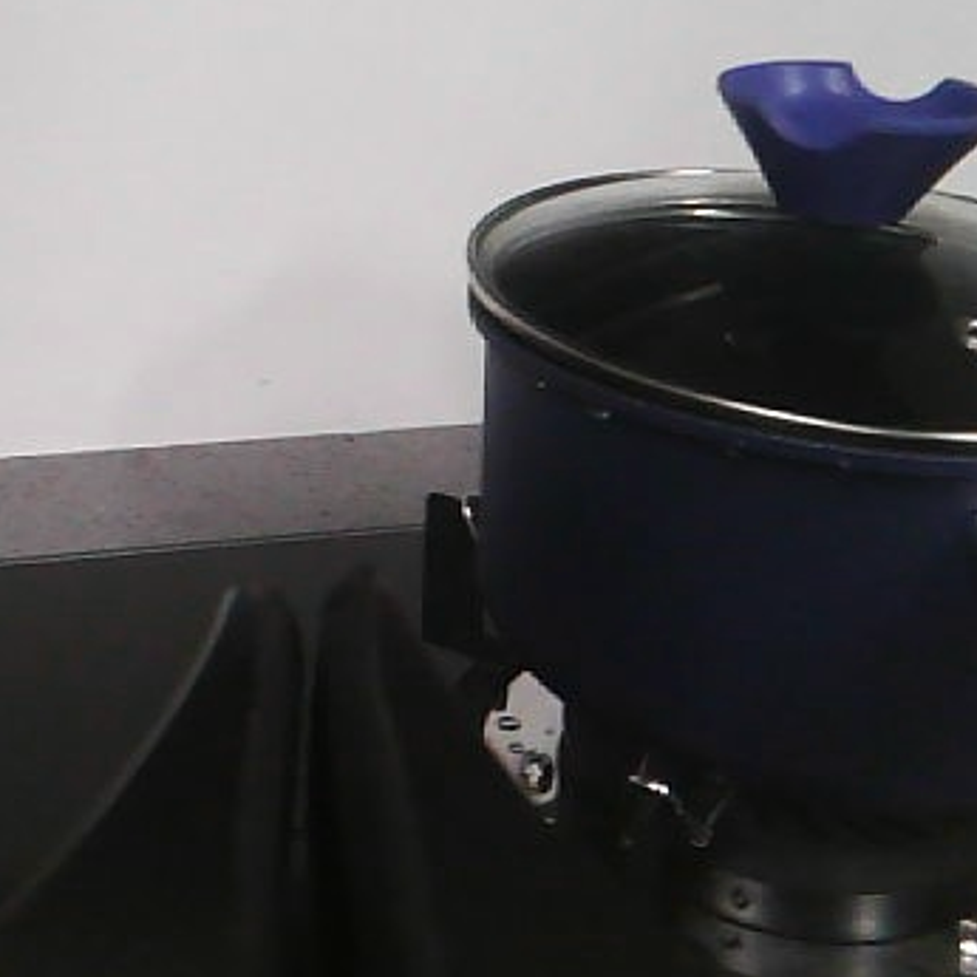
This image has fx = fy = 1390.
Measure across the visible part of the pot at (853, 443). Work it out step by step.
Real size ≈ 16.8 cm
Edge pixels: (842, 63), (842, 808)
Size in pixels = 808 - 63 = 745 px
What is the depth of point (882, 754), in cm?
27.8
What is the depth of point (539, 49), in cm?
56.8
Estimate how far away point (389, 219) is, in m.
0.582
